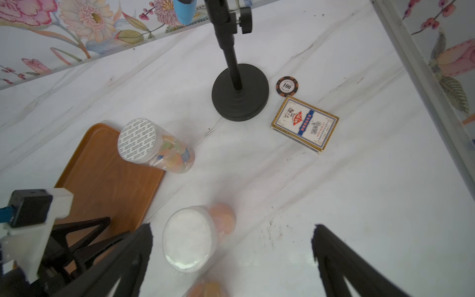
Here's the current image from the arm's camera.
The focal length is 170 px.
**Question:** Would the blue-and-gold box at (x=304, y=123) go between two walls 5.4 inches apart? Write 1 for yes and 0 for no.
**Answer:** 1

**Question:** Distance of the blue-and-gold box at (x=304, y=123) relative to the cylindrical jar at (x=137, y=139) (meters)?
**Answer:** About 0.243 meters, straight-line.

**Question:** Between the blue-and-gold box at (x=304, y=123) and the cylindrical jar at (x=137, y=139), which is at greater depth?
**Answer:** That would be the blue-and-gold box.

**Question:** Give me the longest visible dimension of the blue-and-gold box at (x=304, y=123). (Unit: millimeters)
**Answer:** Around 88 millimeters, longest side.

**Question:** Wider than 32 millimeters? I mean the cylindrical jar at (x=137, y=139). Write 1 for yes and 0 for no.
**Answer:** 1

